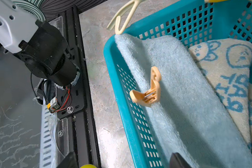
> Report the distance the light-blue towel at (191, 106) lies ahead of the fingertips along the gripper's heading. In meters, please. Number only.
0.110
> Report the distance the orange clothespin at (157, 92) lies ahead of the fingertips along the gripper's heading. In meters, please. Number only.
0.076
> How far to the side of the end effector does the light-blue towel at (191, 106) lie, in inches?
right by 3.9
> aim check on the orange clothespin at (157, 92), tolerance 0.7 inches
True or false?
False.
